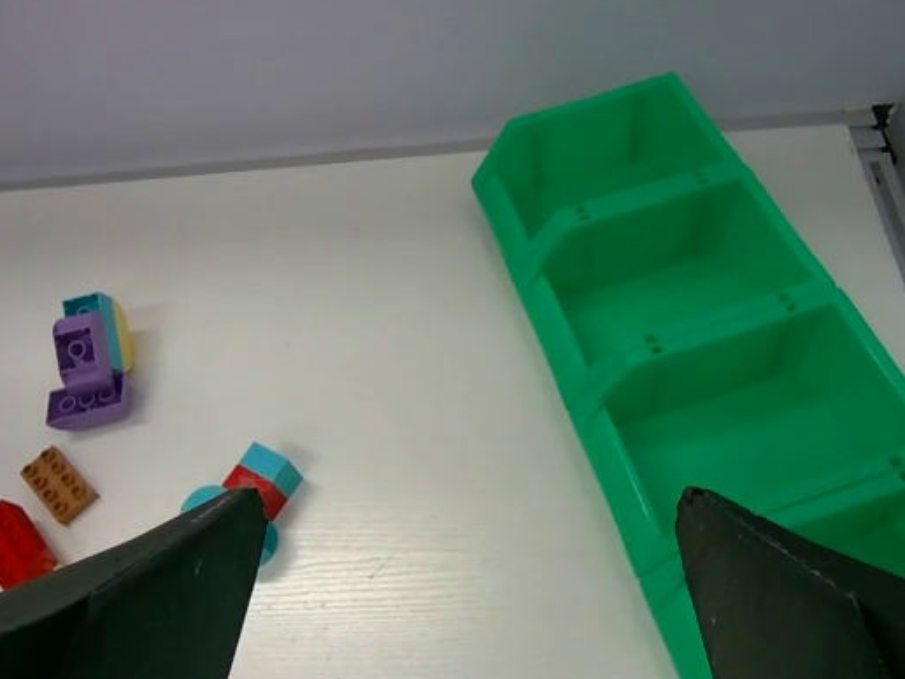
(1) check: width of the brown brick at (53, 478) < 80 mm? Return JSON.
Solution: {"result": true}
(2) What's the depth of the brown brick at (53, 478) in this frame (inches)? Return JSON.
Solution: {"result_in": 20}
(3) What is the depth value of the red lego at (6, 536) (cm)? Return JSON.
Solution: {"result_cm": 47}
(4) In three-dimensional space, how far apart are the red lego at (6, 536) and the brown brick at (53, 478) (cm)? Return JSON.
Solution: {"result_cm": 6}
